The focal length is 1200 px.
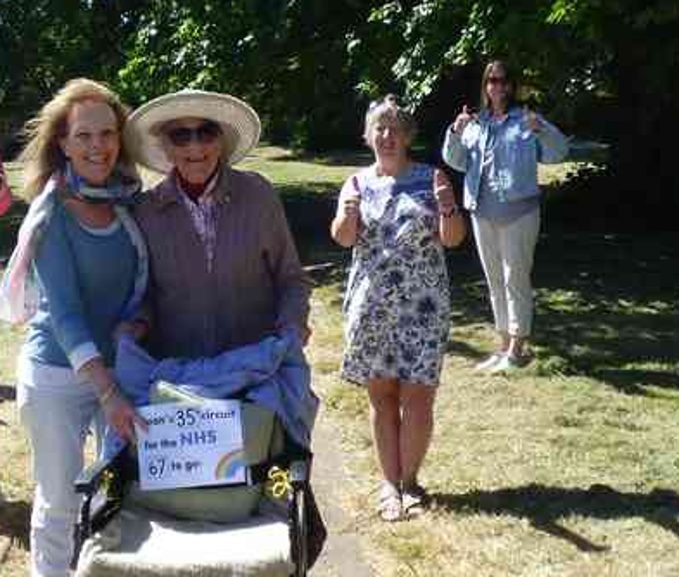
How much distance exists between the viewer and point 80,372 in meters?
3.75

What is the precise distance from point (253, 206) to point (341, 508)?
2356mm

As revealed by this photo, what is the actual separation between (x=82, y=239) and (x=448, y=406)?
4.09 meters

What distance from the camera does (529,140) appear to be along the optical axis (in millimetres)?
8146

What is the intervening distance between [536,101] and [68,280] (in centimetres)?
800

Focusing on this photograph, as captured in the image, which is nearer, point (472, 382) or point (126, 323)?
point (126, 323)

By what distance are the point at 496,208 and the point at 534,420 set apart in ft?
5.55

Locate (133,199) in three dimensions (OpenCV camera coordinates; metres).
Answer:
(-0.68, -0.30, 3.95)

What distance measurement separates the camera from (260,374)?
3730mm

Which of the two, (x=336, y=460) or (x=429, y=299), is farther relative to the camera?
(x=336, y=460)

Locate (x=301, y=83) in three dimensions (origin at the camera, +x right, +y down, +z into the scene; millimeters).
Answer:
(-444, -2363, 13915)

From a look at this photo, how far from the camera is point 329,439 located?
23.2 ft

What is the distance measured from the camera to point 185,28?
520 inches

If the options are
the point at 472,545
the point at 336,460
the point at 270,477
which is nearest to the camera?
the point at 270,477

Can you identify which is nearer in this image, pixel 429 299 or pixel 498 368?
pixel 429 299

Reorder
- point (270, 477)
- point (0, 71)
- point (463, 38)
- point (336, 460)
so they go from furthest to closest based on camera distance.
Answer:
point (0, 71), point (463, 38), point (336, 460), point (270, 477)

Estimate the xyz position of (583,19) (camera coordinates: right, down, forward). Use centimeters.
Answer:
(204, -227, 1044)

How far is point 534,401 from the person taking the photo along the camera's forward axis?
7.69 metres

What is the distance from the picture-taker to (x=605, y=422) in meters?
7.21

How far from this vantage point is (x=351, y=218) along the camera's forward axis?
17.6ft

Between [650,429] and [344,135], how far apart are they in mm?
36181

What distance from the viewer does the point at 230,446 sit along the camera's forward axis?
3.59 m

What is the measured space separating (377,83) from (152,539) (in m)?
9.53
